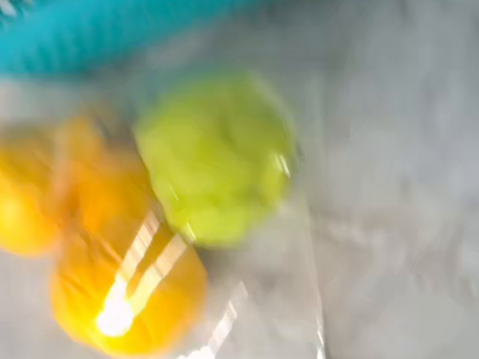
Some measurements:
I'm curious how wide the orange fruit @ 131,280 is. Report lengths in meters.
about 0.074 meters
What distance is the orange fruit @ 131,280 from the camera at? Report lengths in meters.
about 0.207 meters
